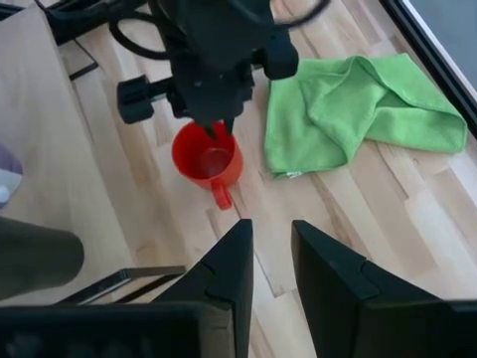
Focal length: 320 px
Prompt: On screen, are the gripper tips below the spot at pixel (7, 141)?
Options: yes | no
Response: yes

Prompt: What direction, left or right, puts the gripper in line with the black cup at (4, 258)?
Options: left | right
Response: left

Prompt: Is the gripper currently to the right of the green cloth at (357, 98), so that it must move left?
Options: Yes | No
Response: No

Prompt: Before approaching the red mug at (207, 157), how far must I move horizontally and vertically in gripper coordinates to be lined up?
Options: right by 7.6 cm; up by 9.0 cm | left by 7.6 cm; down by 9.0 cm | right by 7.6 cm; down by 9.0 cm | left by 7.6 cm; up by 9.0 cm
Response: left by 7.6 cm; down by 9.0 cm

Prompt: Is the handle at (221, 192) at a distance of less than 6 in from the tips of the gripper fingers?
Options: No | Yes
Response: No

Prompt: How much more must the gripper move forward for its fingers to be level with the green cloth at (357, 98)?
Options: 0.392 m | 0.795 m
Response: 0.392 m

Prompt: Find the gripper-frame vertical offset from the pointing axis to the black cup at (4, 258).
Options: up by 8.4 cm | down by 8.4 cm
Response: down by 8.4 cm

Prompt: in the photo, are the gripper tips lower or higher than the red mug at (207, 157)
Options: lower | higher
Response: lower

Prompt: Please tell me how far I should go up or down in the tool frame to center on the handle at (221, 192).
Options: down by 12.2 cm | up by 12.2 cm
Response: down by 12.2 cm

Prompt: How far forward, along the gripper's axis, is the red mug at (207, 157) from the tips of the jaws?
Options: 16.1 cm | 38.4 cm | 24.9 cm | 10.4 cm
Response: 38.4 cm

